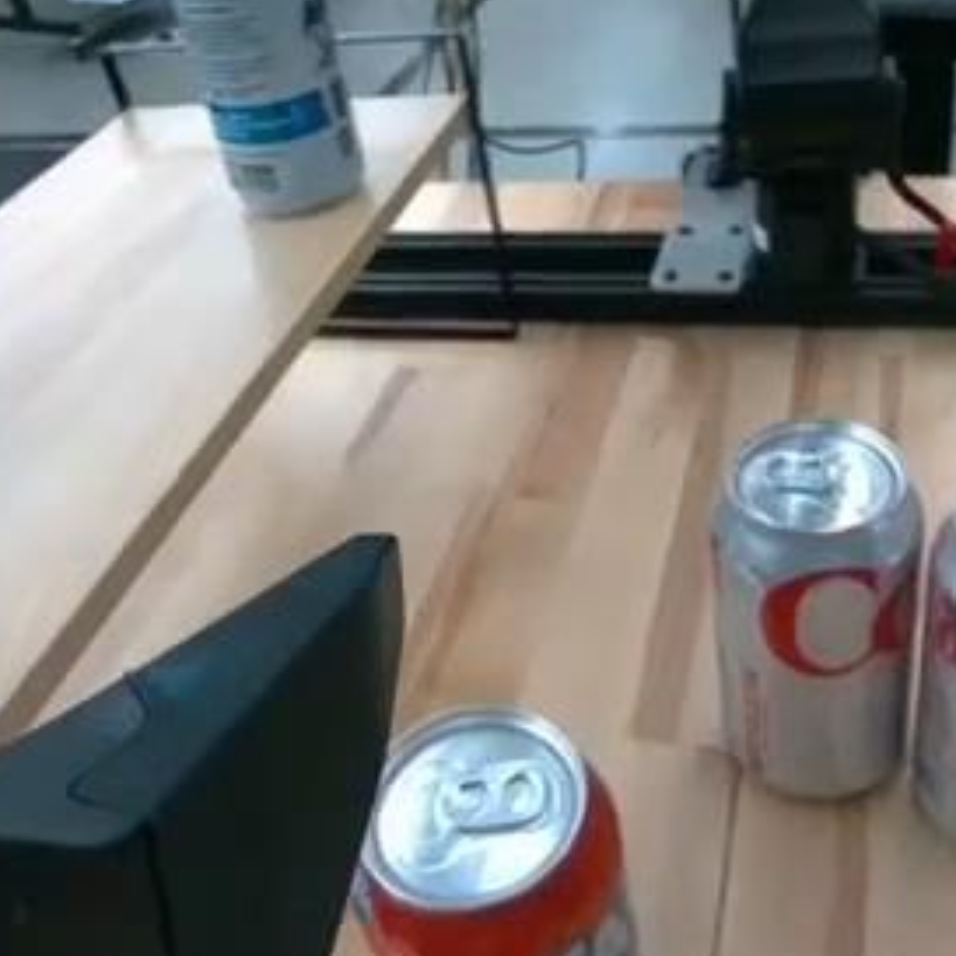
* **the tall silver can near (817,520) actual length:** 12.7 cm
* **the tall silver can near (817,520) breadth:** 6.0 cm
